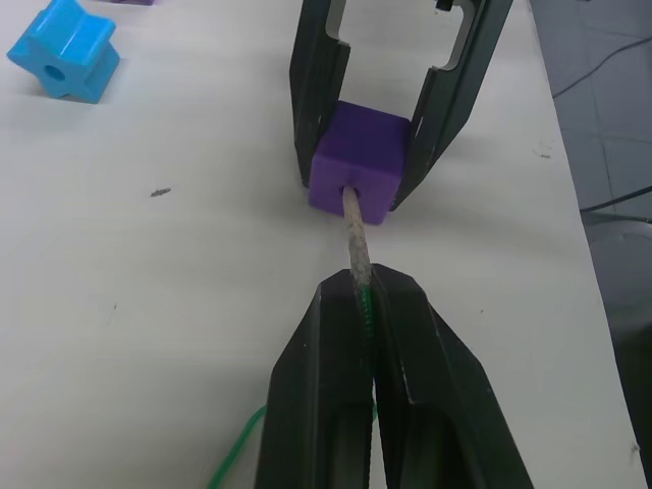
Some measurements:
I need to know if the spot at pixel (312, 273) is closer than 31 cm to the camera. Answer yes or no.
yes
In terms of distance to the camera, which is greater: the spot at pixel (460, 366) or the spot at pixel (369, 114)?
spot at pixel (369, 114)
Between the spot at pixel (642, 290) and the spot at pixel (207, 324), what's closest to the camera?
spot at pixel (207, 324)
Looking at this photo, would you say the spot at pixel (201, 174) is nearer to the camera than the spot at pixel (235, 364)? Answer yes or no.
no
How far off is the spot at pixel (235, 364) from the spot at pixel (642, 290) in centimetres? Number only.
27.7
